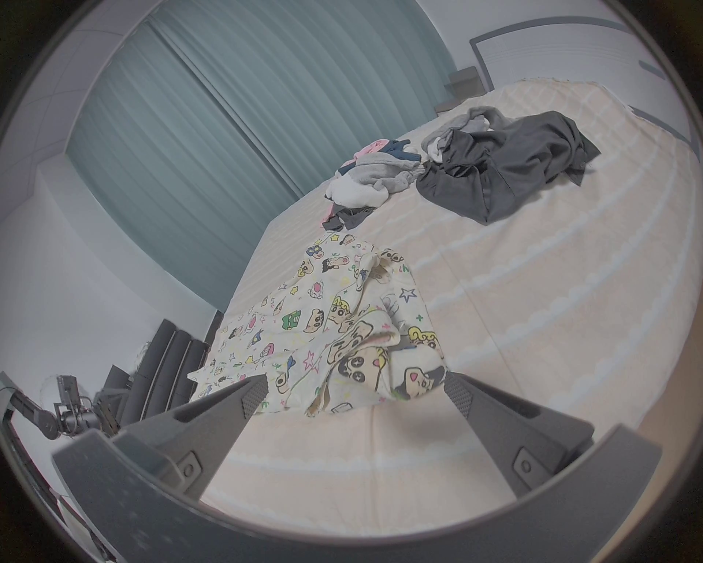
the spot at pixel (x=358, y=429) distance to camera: 17 cm.
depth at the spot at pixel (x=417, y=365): 16 cm.
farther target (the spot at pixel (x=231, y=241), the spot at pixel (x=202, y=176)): The spot at pixel (x=231, y=241).
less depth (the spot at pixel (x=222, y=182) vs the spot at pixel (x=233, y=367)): The spot at pixel (x=233, y=367).
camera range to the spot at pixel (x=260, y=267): 74 cm.
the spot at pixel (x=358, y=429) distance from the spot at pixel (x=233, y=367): 33 cm.
